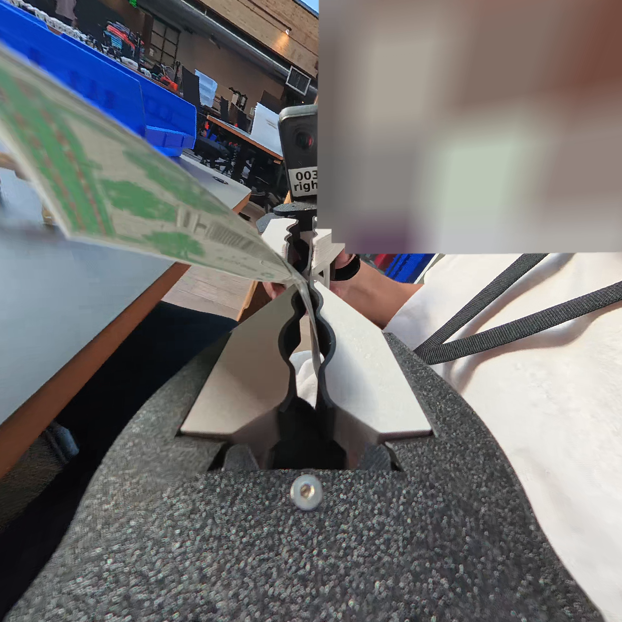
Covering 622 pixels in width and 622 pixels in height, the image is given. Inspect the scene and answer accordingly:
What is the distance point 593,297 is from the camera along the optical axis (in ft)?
0.475

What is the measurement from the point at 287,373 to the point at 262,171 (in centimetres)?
371.5

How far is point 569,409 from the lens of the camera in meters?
0.133

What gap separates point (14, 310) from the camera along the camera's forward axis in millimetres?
132

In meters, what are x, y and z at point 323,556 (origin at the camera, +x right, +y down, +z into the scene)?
(0.002, 0.040, 0.042)

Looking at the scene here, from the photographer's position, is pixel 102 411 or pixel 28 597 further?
pixel 102 411

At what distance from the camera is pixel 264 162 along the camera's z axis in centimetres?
321.0

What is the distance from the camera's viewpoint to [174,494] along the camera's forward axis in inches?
1.94

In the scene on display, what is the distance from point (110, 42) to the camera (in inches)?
147.31

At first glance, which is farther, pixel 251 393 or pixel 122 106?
pixel 122 106

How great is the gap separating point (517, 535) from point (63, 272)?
9.32 inches

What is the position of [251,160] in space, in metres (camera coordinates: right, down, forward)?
(-0.755, -1.911, 3.315)

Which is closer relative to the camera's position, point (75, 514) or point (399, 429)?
point (399, 429)

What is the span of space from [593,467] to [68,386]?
24.7 centimetres

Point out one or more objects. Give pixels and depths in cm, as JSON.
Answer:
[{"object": "sheet", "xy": [111, 181], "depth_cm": 5.6}]

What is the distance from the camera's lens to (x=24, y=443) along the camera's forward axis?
0.359 feet

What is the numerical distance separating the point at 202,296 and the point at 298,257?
4.433 feet

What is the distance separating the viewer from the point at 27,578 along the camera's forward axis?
0.159 metres
